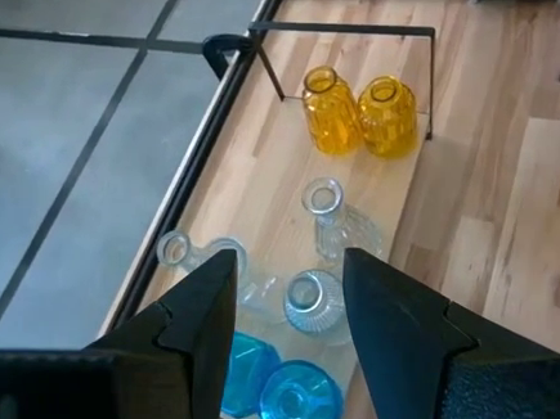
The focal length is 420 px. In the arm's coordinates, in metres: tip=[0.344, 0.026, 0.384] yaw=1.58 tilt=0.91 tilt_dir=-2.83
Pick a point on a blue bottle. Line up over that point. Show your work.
Blue bottle: at (301, 400)
Spot straight below the gripper: (403, 386)
Offset right in the picture ≈ -0.073 m
Offset up in the picture ≈ -0.017 m
Picture right, in the arm's axes = (cos(yaw), sin(yaw)) = (cos(1.58), sin(1.58)) = (-0.009, 1.000)
Picture up, in the arm's axes = (-sin(yaw), cos(yaw)) = (-1.000, -0.009)
Move = offset right × picture right + offset up × picture up = -0.073 × (-0.009, 1.000) + (-0.017) × (-1.000, -0.009) = (0.018, -0.073) m
Goal = tip + move = (0.344, 0.026) + (0.018, -0.073) = (0.362, -0.047) m
Distance to move = √(0.018² + (-0.073)²) = 0.075 m
Lined up to begin with (within 0.02 m)? 0.075 ≥ 0.02, so no
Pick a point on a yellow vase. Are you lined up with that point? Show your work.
Yellow vase: at (388, 120)
Spot straight below the gripper: (403, 386)
Offset right in the picture ≈ 0.032 m, ignoring height (the point only appears left of the landing spot because of the viewpoint)
Offset up in the picture ≈ 0.243 m
Picture right, in the arm's axes = (cos(yaw), sin(yaw)) = (cos(1.58), sin(1.58)) = (-0.009, 1.000)
Picture up, in the arm's axes = (-sin(yaw), cos(yaw)) = (-1.000, -0.009)
Move = offset right × picture right + offset up × picture up = 0.032 × (-0.009, 1.000) + 0.243 × (-1.000, -0.009) = (-0.243, 0.030) m
Goal = tip + move = (0.344, 0.026) + (-0.243, 0.030) = (0.101, 0.056) m
Distance to move = √((-0.243)² + 0.030²) = 0.245 m
Lined up (within 0.02 m)? 0.245 ≥ 0.02, so no
